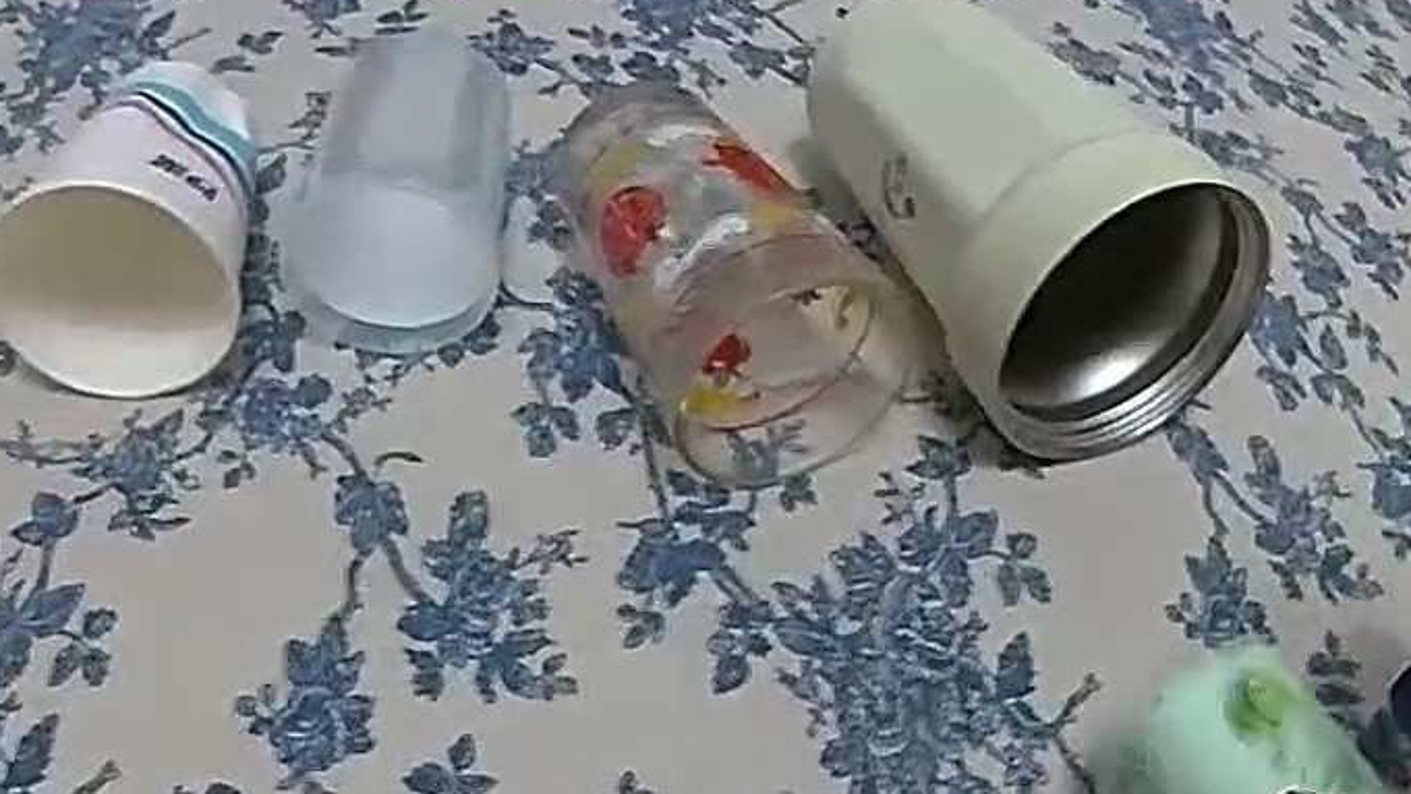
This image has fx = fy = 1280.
Question: Which way should the camera pan to push the cream steel tumbler at x=1043, y=231 out of the frame as quickly as possible: right or left?
Answer: Left

Question: Seen by the camera, which item is not farther right, the cream steel tumbler at x=1043, y=231 or the white paper cup at x=131, y=241?
Answer: The white paper cup

Question: If this photo were rotated 180 degrees, would the white paper cup at x=131, y=241 end up to the left or right of the frosted cup at x=405, y=200?
Answer: Right

Question: From the middle of the image, which direction, left or right, should a sideways sweep go so that it reaches the border having never met the frosted cup at x=405, y=200?
Answer: Right

